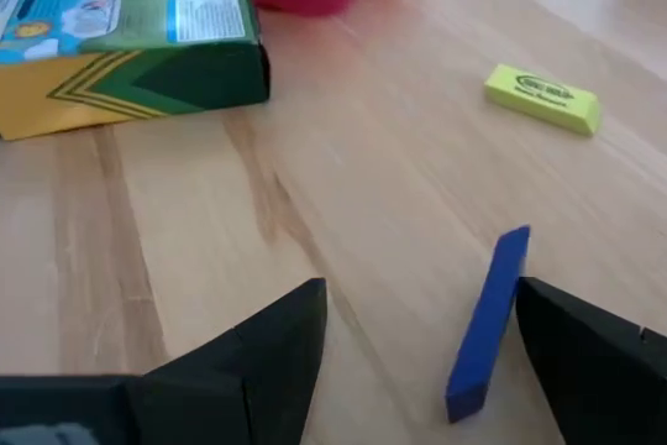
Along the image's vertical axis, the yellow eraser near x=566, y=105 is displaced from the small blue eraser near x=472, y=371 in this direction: up.
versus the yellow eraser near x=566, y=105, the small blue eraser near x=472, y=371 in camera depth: closer
